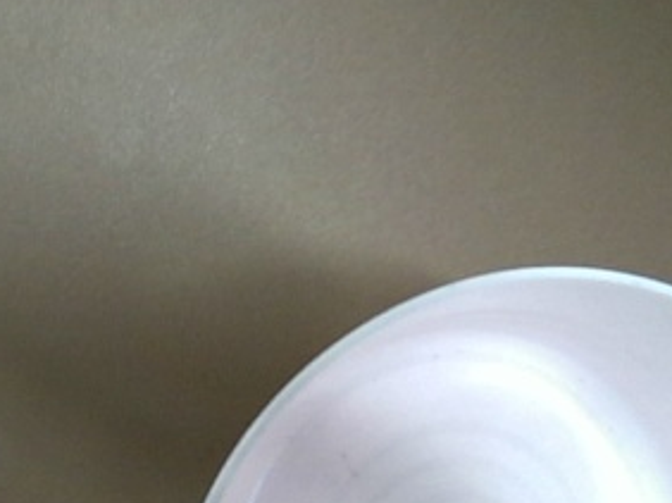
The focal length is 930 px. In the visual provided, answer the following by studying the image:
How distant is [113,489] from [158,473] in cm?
1.2

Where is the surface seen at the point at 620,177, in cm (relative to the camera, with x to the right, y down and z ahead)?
(7.3, -1.9, 24.8)

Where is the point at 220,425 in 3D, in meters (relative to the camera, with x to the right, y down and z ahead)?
(-0.030, 0.045, 0.237)

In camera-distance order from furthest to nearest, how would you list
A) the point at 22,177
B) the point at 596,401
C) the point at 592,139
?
the point at 592,139 → the point at 22,177 → the point at 596,401

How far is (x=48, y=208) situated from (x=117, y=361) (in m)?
0.04

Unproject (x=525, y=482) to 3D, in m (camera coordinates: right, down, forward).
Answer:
(0.040, 0.049, 0.200)

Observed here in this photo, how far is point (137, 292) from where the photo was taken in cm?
23.0

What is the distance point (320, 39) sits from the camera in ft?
0.76

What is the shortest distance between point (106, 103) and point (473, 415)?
114mm

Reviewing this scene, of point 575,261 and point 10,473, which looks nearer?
point 10,473

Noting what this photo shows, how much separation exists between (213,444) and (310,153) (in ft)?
0.26

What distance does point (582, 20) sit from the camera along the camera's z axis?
0.24 m

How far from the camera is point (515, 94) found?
0.792 ft

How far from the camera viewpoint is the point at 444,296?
0.17 metres

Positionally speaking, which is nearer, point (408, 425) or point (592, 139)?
point (408, 425)

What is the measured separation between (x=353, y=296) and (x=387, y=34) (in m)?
0.07

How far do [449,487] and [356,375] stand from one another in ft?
0.11

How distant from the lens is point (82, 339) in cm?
22.8

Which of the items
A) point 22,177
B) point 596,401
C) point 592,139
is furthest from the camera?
point 592,139

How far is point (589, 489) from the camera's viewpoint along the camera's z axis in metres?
0.20

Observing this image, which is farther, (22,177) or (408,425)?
(22,177)

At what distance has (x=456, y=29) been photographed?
237 mm

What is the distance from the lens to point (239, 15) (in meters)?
0.23
